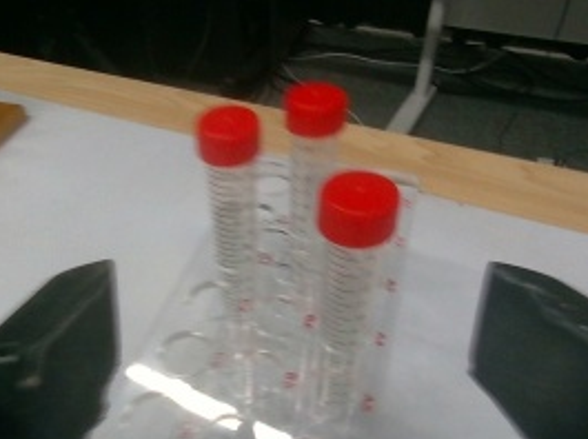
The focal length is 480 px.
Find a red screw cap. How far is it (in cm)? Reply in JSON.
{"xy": [316, 100], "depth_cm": 15.6}
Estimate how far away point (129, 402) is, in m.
0.226
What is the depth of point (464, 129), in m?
1.473
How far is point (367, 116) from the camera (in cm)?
156.4
